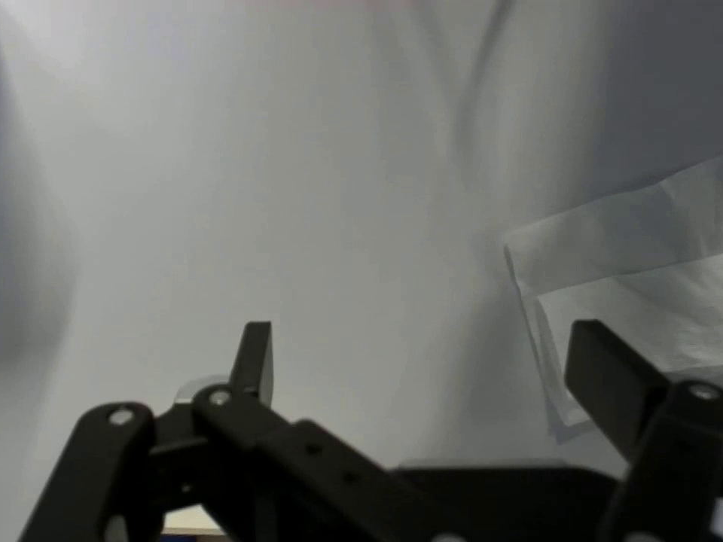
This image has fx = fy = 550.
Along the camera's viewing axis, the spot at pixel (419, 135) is 31 cm out.
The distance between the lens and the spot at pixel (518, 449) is 36 cm.
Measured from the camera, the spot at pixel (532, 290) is 34 cm away.
